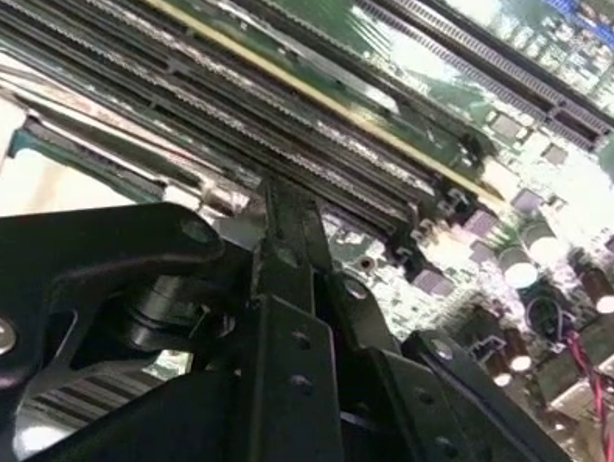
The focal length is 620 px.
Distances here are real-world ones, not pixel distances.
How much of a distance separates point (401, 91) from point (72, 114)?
0.083 m

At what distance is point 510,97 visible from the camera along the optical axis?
0.480 ft

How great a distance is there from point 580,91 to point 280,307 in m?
0.100

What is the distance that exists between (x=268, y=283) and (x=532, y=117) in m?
0.080

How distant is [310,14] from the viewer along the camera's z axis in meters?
0.144

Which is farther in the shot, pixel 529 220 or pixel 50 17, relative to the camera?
pixel 529 220

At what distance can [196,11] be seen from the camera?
143mm

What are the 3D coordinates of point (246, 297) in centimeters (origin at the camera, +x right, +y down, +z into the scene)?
(-1.1, 1.2, 10.7)

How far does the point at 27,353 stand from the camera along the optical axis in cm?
6.7

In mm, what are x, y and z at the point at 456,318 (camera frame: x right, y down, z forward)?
(45, 27, 192)

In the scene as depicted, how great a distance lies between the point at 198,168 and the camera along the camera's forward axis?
16.3 centimetres

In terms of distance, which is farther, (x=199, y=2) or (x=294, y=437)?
(x=199, y=2)

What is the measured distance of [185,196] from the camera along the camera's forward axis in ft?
0.541

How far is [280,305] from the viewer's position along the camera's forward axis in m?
0.098

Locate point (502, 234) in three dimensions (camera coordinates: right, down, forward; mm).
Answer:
(53, 1, 176)

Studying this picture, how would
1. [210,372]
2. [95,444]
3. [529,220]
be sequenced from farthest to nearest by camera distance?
1. [529,220]
2. [210,372]
3. [95,444]

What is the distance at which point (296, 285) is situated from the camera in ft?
0.370

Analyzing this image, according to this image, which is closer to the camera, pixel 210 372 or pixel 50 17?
pixel 210 372

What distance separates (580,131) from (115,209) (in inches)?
4.23

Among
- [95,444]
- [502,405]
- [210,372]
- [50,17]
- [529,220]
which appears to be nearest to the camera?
[95,444]

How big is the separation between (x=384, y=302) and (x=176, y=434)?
0.123 metres

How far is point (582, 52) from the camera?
0.149m

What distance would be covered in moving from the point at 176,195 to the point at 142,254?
0.070 meters
